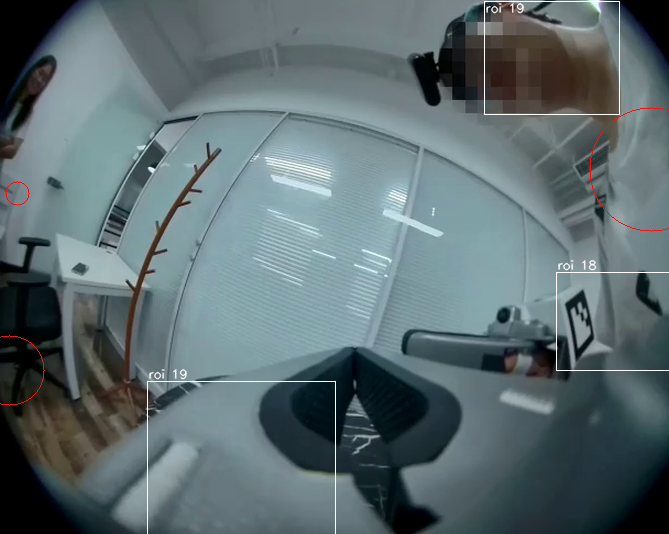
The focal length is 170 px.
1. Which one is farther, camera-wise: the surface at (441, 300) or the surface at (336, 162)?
the surface at (336, 162)
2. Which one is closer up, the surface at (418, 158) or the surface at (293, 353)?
the surface at (293, 353)
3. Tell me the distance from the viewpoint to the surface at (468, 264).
916 mm
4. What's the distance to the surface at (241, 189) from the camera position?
977 mm
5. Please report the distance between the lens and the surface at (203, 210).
942 mm
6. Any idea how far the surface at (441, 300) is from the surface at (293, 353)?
905 mm
